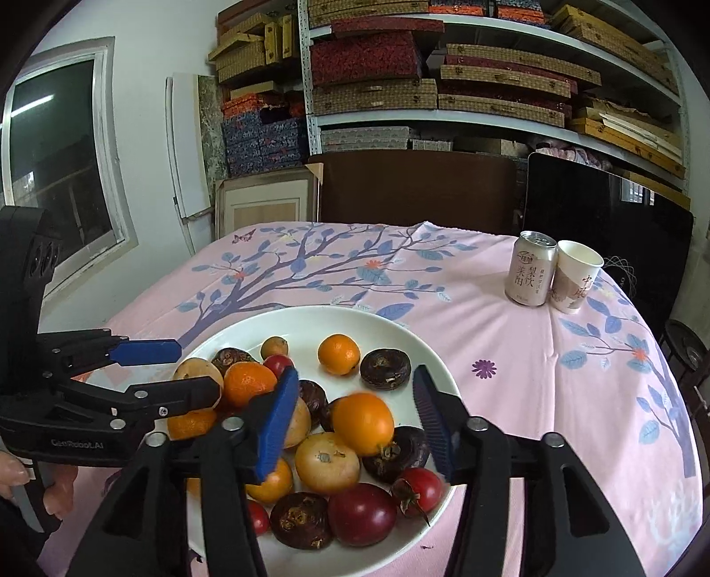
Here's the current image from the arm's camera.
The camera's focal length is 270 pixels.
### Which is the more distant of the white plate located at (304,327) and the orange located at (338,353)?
The white plate sits farther back.

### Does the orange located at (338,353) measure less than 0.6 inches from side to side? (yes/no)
no

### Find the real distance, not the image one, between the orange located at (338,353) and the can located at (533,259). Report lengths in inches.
About 10.3 inches apart.

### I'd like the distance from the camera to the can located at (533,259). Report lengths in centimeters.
The camera is 28.8 centimeters from the can located at (533,259).

